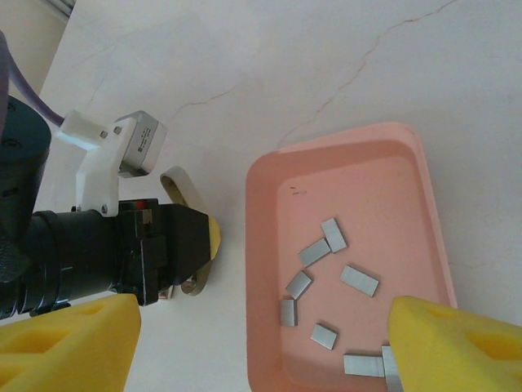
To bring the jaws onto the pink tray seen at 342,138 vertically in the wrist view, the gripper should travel 0.4 centimetres up.
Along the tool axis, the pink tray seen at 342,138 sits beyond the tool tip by 16.1 centimetres.
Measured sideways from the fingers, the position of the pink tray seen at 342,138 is 5.9 centimetres to the right.
